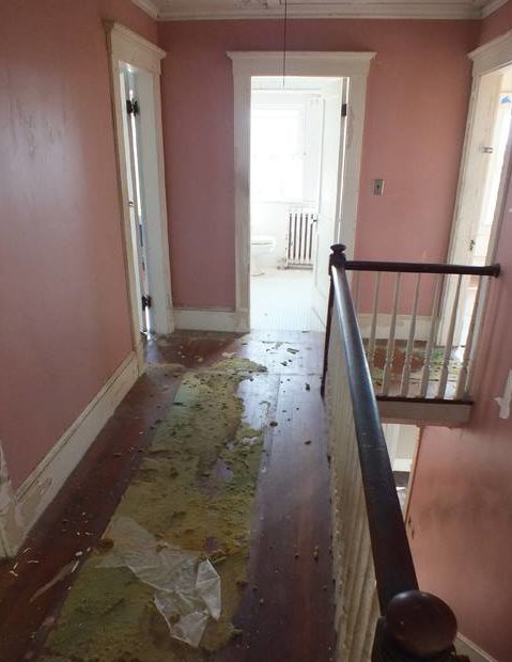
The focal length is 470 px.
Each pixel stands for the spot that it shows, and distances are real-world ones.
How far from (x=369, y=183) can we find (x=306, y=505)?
8.84 ft

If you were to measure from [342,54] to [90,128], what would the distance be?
204cm

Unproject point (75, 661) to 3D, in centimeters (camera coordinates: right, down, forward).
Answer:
(-60, 109, 153)

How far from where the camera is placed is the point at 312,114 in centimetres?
634

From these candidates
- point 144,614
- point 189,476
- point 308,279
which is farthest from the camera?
point 308,279

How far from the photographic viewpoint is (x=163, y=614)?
66.6 inches

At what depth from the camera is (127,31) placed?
2967mm

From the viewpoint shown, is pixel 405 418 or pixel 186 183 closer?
pixel 405 418

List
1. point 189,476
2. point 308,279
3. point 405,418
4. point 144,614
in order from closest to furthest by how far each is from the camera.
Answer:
point 144,614 → point 189,476 → point 405,418 → point 308,279

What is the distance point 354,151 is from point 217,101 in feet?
3.77

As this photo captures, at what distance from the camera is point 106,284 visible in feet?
9.50

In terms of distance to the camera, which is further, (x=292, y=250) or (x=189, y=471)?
(x=292, y=250)

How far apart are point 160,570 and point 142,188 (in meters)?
2.99

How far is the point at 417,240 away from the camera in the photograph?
395 cm

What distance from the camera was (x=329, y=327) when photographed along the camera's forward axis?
2959mm

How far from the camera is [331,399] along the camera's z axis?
2469mm

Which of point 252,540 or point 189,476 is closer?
point 252,540

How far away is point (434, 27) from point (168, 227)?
2523 millimetres

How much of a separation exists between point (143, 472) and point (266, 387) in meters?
1.18

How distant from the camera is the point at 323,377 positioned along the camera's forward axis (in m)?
3.16

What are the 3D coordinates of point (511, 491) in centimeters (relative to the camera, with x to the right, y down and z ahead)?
(136, 86, 249)

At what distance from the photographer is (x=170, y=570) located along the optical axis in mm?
1868

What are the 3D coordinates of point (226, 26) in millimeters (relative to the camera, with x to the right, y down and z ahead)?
(-225, -2296, 3609)
